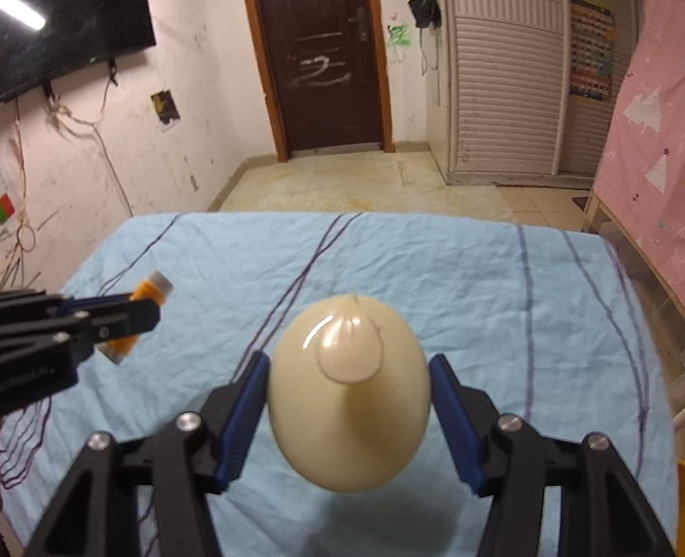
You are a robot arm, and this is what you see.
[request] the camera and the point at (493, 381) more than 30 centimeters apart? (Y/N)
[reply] N.
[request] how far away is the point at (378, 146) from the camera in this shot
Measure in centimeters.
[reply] 233.7
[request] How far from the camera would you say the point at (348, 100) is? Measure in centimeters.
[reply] 209.5
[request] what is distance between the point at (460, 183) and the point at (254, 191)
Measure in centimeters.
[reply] 135.7
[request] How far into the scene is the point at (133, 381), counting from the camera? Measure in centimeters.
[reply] 18.6
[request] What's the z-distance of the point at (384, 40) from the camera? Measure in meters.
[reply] 1.731
